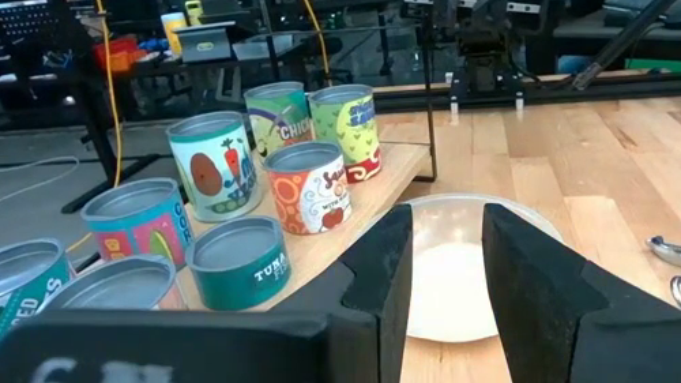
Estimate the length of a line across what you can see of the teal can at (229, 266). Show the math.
Actual size ≈ 5.7 cm
Endpoints: (194, 275), (285, 252)
Size in pixels = sqrt((285 - 194)^2 + (275 - 252)^2) = 94 px
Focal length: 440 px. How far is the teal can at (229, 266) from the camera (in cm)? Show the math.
Distance from the camera = focal length * actual size / size in pixels = 440 * 5.7 / 94 = 26.7 cm
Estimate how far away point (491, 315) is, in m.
0.301
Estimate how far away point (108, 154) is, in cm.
258.8
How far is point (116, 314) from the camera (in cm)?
3.6
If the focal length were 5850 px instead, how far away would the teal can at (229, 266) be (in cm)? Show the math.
Distance from the camera = focal length * actual size / size in pixels = 5850 * 5.7 / 94 = 354.7 cm
